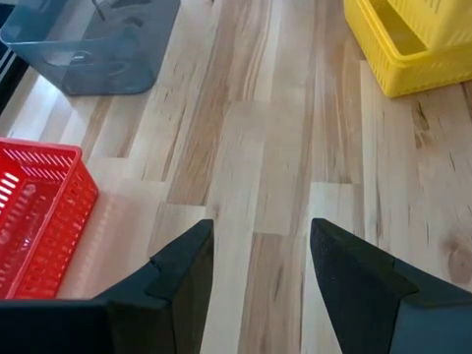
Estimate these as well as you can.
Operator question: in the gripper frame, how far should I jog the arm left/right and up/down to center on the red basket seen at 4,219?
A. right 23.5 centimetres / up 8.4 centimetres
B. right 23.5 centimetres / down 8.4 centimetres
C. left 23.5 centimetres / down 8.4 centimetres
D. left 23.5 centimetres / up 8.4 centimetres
C.
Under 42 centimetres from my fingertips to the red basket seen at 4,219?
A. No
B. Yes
B.
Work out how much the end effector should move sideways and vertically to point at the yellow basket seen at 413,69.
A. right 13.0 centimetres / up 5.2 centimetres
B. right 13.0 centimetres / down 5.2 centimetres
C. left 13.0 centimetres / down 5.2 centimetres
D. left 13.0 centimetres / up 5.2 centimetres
A.
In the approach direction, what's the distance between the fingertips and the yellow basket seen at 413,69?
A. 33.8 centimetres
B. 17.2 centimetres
B.
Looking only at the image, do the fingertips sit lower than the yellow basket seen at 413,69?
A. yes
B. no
A.
